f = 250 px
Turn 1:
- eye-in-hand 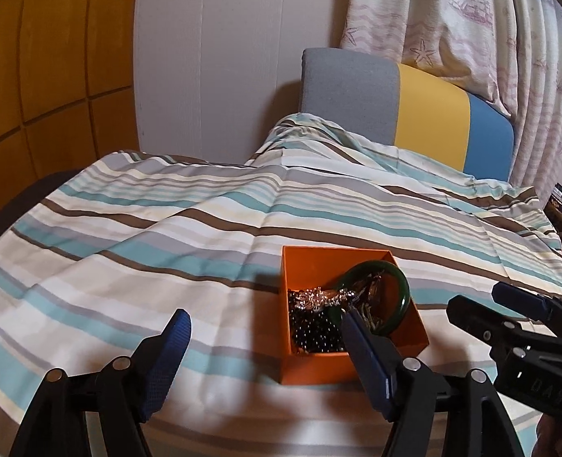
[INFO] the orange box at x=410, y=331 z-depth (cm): 16
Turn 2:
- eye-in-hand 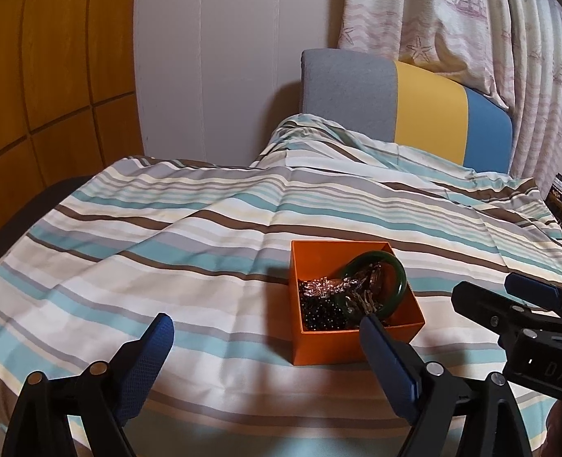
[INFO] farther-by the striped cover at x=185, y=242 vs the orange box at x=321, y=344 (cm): 13
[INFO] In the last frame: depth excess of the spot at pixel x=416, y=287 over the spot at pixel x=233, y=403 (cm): 11
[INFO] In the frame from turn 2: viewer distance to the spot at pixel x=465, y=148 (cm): 88
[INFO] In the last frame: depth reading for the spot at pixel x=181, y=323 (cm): 21
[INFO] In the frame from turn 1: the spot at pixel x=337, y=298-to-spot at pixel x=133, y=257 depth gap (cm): 5
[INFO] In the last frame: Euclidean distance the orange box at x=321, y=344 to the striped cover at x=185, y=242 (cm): 21
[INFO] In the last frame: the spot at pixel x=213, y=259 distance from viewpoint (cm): 29
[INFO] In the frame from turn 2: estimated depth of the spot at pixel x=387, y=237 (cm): 34
